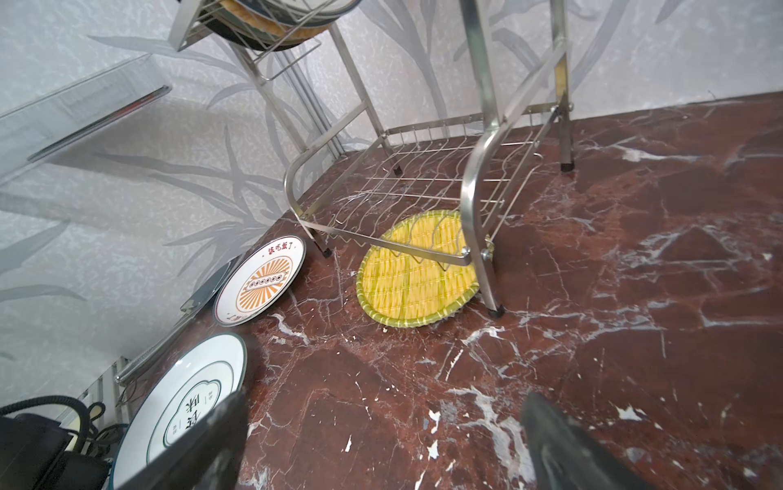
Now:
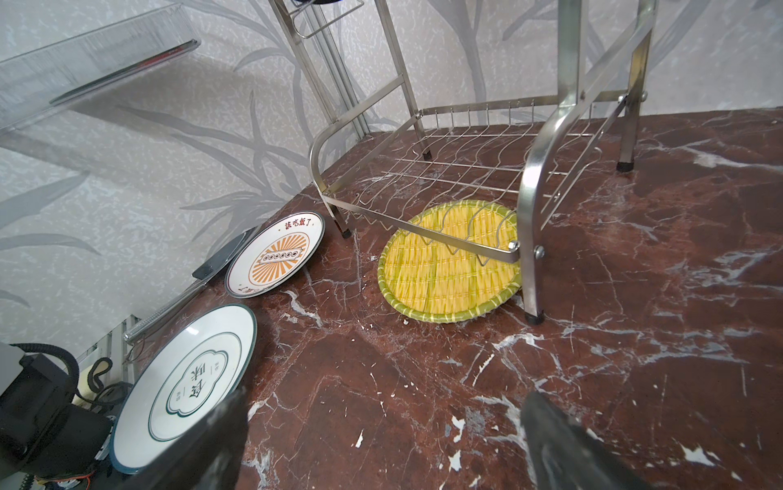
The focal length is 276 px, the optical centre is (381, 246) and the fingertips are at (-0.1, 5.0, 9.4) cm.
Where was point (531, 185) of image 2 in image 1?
[468, 199]
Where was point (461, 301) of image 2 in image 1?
[431, 304]
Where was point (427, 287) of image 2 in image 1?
[402, 295]
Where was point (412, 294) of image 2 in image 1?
[388, 303]
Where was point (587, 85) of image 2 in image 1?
[509, 104]
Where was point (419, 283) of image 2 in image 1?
[394, 292]
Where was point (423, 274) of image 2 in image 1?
[398, 283]
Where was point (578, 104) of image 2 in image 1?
[501, 123]
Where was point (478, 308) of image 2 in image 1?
[445, 309]
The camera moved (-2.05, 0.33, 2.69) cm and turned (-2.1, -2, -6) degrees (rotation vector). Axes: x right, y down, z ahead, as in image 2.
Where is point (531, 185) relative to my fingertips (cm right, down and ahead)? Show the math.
Same point in image 1: (468, 199)
Lens distortion: small
Corrected for the turn = (468, 199) rotated by (2.1, 2, 6) degrees = (484, 198)
Shift in x = 484 − 531 = -47 px
Pixels from centre = 484 − 381 = 103 px
Depth = (focal length × move right − pixels from centre × move ahead) / shift = (276 × (-2.05) − 103 × 2.69) / (-47) = (-565.8 − 277.07) / (-47) = -842.87 / (-47) = 17.9 cm
Right of the camera ≈ 9.7 cm
Down from the camera ≈ -3.7 cm
From the fingertips = (right, down, depth) − fingertips = (9.7, -3.7, 17.9) − (-0.1, 5.0, 9.4) = (9.8, -8.7, 8.5) cm
Is that point where the fingertips would close? no
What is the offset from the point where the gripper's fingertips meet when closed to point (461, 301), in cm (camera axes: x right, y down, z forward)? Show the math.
Same point in image 1: (431, 304)
Lens distortion: small
Corrected for the turn = (431, 304) rotated by (2.1, 2, 6) degrees = (435, 299)
Shift in x = 435 − 461 = -26 px
Pixels from centre = 435 − 381 = 54 px
Depth = (focal length × move right − pixels from centre × move ahead) / shift = (276 × (-2.05) − 54 × 2.69) / (-26) = (-565.8 − 145.26) / (-26) = -711.06 / (-26) = 27.3 cm
Right of the camera ≈ 7.9 cm
Down from the camera ≈ 5.0 cm
From the fingertips = (right, down, depth) − fingertips = (7.9, 5.0, 27.3) − (-0.1, 5.0, 9.4) = (8.0, 0.0, 17.9) cm
Is that point where the fingertips would close? no
